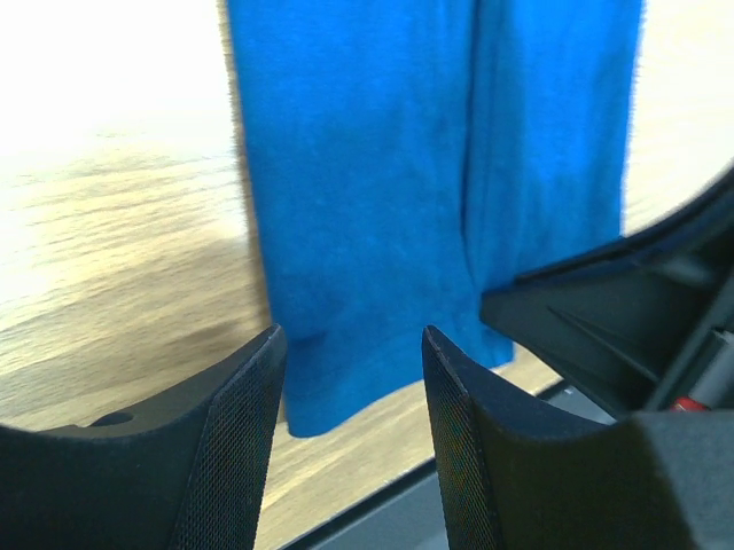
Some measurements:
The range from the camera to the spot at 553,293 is 18.0 centimetres.
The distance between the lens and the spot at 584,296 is 17.2 centimetres.
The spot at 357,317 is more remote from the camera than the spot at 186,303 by 2.9 centimetres.
